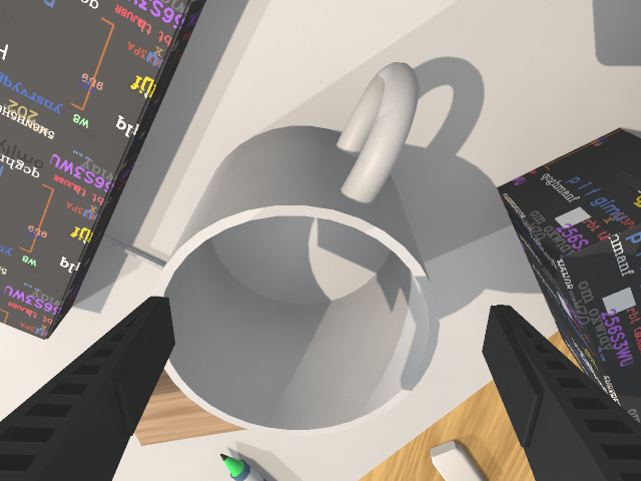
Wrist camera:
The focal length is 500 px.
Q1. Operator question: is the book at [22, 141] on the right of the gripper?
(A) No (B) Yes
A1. A

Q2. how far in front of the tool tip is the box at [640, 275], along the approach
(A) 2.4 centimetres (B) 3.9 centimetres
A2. A

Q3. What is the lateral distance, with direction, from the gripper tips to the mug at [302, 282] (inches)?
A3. Left 0.5 inches.

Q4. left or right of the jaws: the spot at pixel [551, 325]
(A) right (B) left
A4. A

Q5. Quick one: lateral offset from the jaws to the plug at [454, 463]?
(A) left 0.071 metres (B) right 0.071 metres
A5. B

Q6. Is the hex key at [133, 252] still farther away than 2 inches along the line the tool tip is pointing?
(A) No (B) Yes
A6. B

